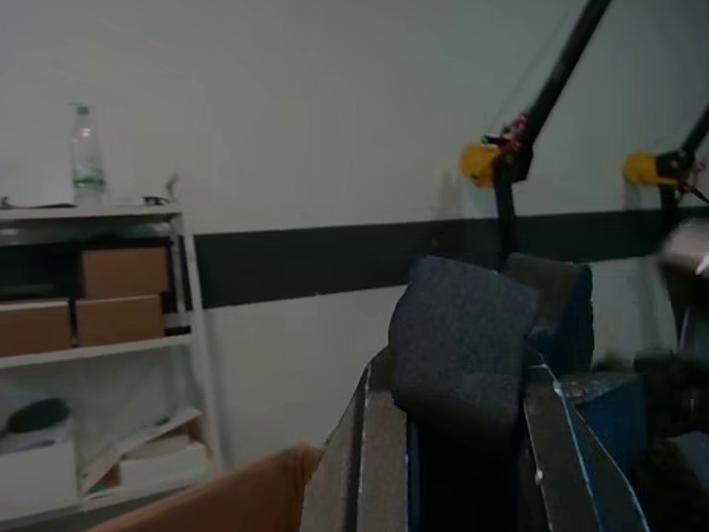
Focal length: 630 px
Estimate the true distance between pixel <509, 471> and pixel <637, 463>. I need it in meters.
Answer: 0.055m or so.
Give me the depth of pixel <578, 512>. I need it in meters.
Answer: The camera is 0.065m from pixel <578, 512>.
Tell me the distance between pixel <417, 344> and pixel <404, 389>. I need it in meters.
Answer: approx 0.007m
Is pixel <637, 463> or is pixel <417, 344> the farther one from the camera?
Answer: Pixel <637, 463> is farther.
How far from the camera would you say pixel <450, 317> is? I need it in meters.
Answer: I'd say 0.085m.
